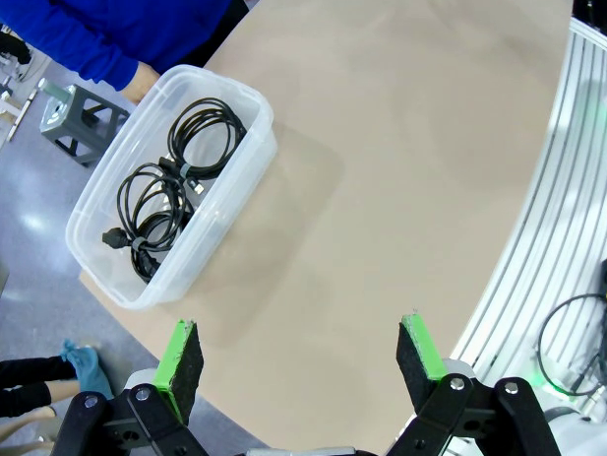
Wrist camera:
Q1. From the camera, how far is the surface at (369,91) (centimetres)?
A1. 52.9

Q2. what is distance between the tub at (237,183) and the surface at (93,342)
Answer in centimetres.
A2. 163.2

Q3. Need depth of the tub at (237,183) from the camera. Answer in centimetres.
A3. 46.8

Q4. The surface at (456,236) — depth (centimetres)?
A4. 44.8

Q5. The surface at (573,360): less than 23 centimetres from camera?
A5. nope

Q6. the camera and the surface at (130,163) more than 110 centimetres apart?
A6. nope

